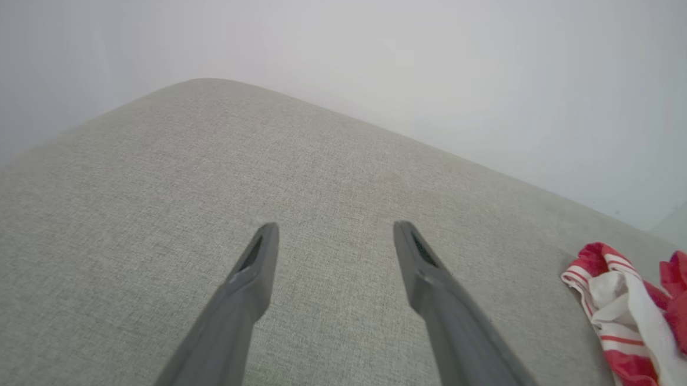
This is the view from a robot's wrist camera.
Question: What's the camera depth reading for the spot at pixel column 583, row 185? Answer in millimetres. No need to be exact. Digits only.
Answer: 622

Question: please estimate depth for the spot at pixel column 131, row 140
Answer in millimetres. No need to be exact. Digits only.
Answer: 269

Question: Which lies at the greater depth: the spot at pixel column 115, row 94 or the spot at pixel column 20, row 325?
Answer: spot at pixel column 115, row 94

